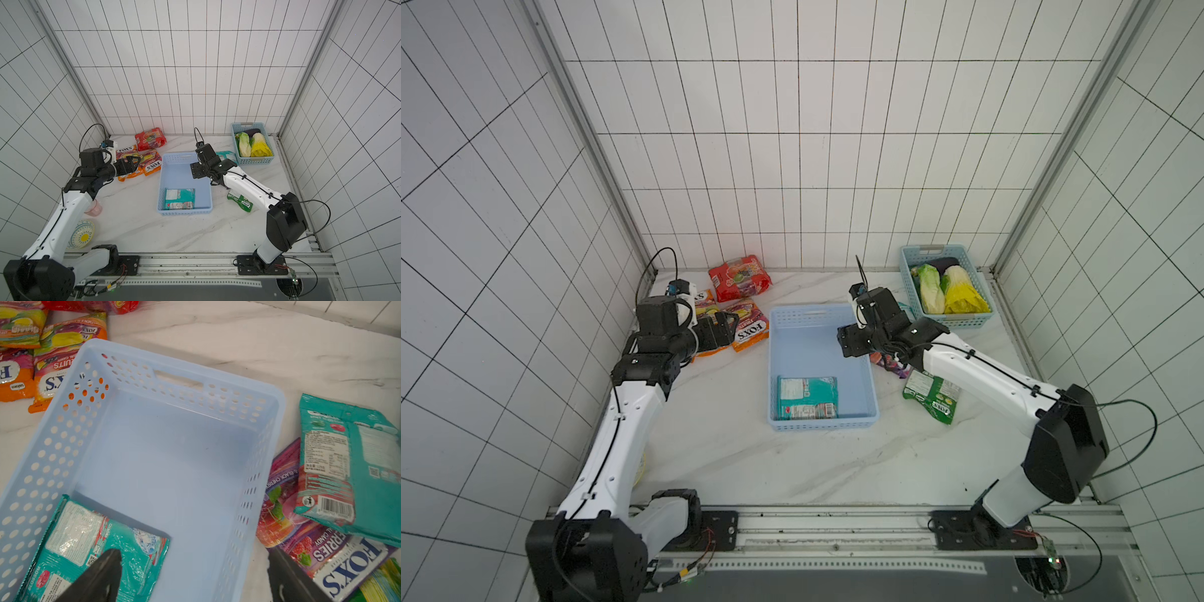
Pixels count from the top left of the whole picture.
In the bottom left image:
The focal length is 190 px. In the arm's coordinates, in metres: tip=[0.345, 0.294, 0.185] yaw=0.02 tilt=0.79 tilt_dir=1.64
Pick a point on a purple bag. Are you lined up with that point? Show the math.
Purple bag: pixel (337, 557)
Spot straight below the gripper: (202, 534)
Error right in the image ~ 0.152 m
Error up in the image ~ -0.019 m
Image right, in the arm's axes = (cos(yaw), sin(yaw)) = (cos(0.02), sin(0.02)) = (1.000, 0.020)
Image up, in the arm's axes = (-sin(yaw), cos(yaw)) = (-0.020, 1.000)
Move = error right * image right + error up * image up = 0.152 * (1.000, 0.020) + (-0.019) * (-0.020, 1.000) = (0.152, -0.016) m
Target = tip + move = (0.345, 0.294) + (0.152, -0.016) = (0.497, 0.278) m
Length of the move = sqrt(0.152**2 + (-0.016)**2) = 0.153 m
Lined up (within 0.02 m)? 0.153 >= 0.02, so no
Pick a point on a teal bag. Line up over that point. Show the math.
Teal bag: pixel (355, 471)
Spot straight below the gripper: (202, 534)
Error right in the image ~ 0.182 m
Error up in the image ~ 0.068 m
Image right, in the arm's axes = (cos(yaw), sin(yaw)) = (cos(0.02), sin(0.02)) = (1.000, 0.020)
Image up, in the arm's axes = (-sin(yaw), cos(yaw)) = (-0.020, 1.000)
Move = error right * image right + error up * image up = 0.182 * (1.000, 0.020) + 0.068 * (-0.020, 1.000) = (0.181, 0.072) m
Target = tip + move = (0.345, 0.294) + (0.181, 0.072) = (0.526, 0.366) m
Length of the move = sqrt(0.181**2 + 0.072**2) = 0.195 m
Lined up before the move (within 0.02 m)? 0.195 >= 0.02, so no
